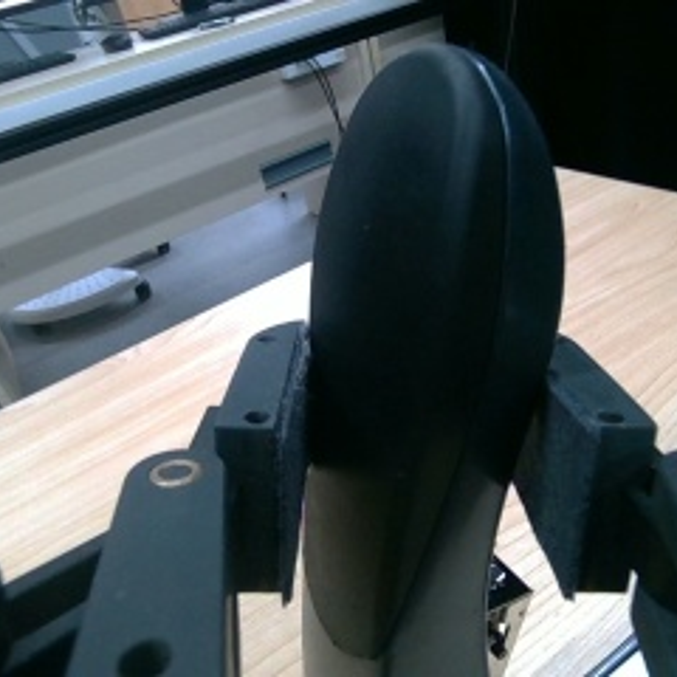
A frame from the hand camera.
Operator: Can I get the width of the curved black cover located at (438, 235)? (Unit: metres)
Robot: 0.036 metres
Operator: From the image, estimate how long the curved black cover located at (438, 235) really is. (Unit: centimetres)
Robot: 8.2 centimetres
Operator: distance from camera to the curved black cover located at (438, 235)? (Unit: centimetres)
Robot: 7.7 centimetres
